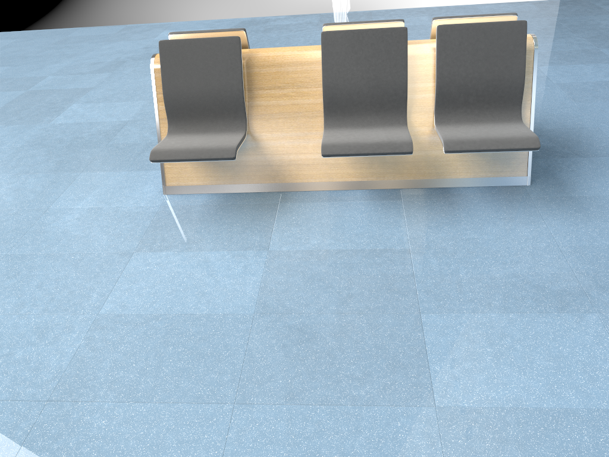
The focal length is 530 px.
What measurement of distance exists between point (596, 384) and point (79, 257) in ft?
8.21

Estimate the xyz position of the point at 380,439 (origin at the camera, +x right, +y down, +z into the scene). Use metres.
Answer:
(0.26, 0.72, 1.81)

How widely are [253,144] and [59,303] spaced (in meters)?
1.43

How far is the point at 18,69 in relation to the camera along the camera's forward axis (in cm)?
630

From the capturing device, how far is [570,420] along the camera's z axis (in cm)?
182

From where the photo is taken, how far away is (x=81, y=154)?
4035mm

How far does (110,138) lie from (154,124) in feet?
1.26

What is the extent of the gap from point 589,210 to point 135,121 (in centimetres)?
354

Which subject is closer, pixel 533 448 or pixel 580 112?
pixel 533 448

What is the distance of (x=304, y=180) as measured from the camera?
3.29 m

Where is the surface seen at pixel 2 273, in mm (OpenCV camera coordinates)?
(-1595, 237, 2786)

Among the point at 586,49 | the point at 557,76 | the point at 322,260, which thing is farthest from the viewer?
the point at 586,49

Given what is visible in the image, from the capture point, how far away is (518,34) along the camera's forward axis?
2928mm

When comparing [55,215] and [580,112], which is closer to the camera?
[55,215]

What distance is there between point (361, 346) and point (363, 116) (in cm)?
150

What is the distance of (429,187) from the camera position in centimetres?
323

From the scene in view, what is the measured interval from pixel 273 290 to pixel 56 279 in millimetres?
1140

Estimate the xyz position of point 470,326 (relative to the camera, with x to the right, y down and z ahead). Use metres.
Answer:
(0.70, 0.41, 2.22)

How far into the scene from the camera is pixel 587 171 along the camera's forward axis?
326 cm

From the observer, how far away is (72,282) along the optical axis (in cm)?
268

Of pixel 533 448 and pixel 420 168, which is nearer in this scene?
pixel 533 448

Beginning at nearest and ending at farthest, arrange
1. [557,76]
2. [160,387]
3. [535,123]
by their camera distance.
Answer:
1. [160,387]
2. [535,123]
3. [557,76]

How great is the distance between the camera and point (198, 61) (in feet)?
10.2
